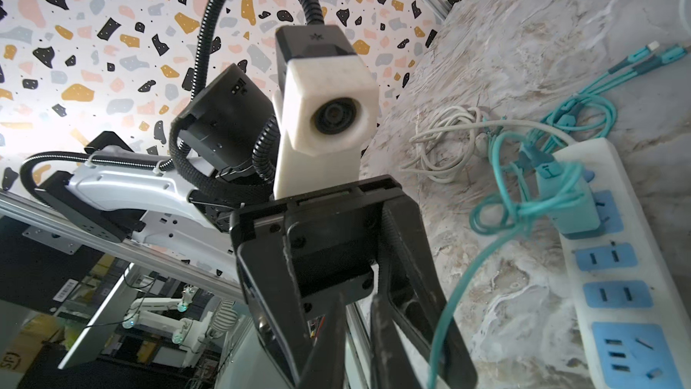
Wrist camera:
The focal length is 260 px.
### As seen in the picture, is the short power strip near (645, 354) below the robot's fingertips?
yes

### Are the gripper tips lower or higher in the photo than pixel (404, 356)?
higher

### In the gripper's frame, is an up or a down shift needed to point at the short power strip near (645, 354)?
down

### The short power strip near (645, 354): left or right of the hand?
right

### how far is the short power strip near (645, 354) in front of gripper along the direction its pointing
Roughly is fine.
3 cm

